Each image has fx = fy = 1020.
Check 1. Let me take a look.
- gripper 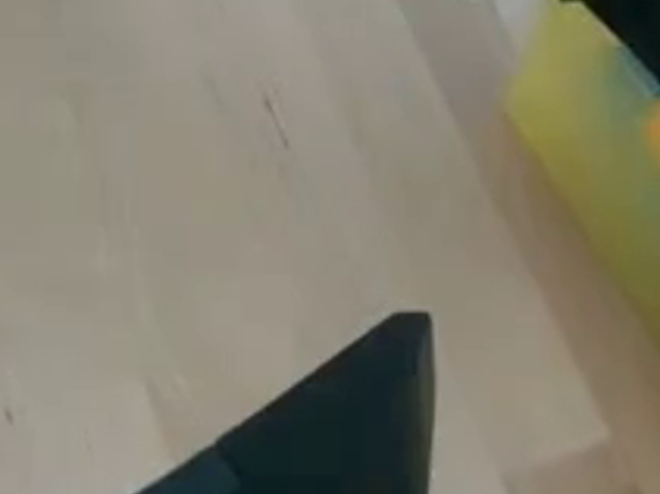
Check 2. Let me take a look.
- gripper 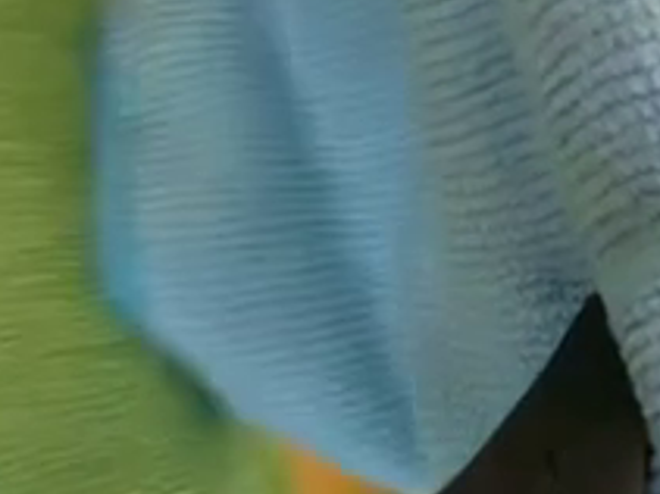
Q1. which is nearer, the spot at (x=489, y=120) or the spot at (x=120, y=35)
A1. The spot at (x=489, y=120)

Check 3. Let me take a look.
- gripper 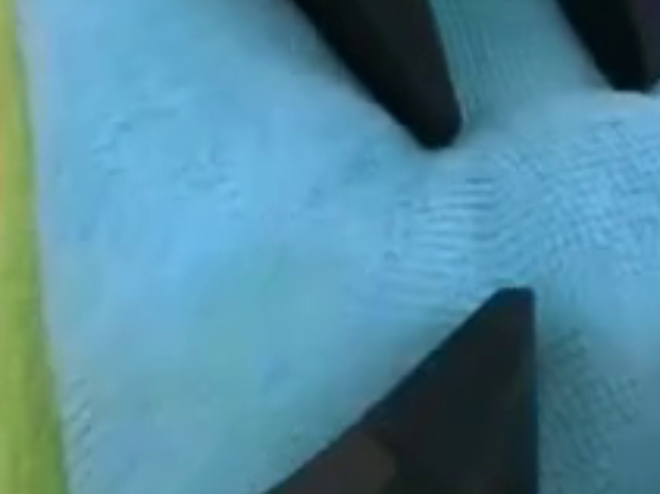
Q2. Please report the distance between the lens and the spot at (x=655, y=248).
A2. 11.0 centimetres

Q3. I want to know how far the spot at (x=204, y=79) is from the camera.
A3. 12.5 centimetres

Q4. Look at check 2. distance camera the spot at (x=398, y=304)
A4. 12.3 centimetres

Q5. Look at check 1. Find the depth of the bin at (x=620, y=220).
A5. 36.8 centimetres

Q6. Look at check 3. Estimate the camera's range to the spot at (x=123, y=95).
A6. 12.6 centimetres

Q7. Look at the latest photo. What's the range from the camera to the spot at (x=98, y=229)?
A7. 11.8 centimetres

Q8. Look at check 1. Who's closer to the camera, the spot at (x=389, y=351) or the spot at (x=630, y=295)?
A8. The spot at (x=389, y=351)

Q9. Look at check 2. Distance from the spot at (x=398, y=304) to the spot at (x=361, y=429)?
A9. 1.9 centimetres

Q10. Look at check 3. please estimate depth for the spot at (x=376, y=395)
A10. 10.2 centimetres

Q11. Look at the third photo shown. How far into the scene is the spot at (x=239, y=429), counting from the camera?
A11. 10.2 centimetres

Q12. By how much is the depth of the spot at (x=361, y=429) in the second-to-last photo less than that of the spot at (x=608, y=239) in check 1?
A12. 24.3 centimetres

